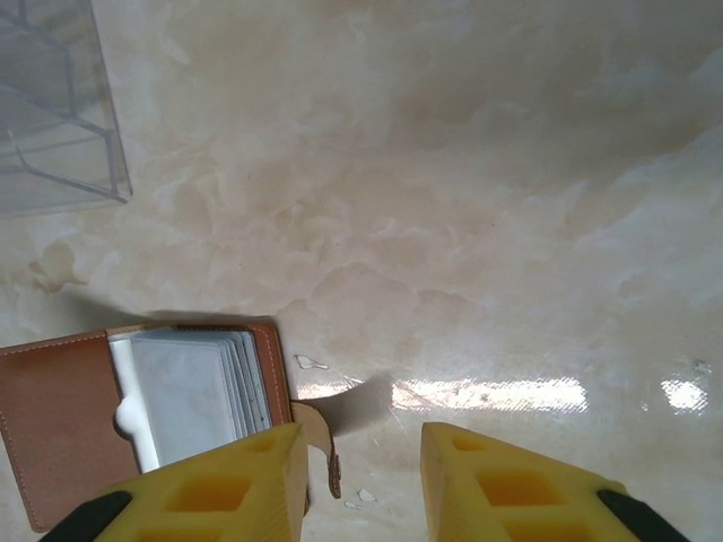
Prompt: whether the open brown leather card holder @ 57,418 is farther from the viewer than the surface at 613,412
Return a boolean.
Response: True

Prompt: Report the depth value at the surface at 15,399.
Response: 22.3 cm.

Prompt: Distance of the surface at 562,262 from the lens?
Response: 15.9 cm.

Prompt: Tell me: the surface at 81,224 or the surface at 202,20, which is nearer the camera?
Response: The surface at 202,20.

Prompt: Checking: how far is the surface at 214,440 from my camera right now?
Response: 21.9 cm.

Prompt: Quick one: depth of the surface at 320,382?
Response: 20.7 cm.

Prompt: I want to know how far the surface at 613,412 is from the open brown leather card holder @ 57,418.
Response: 26.3 cm.

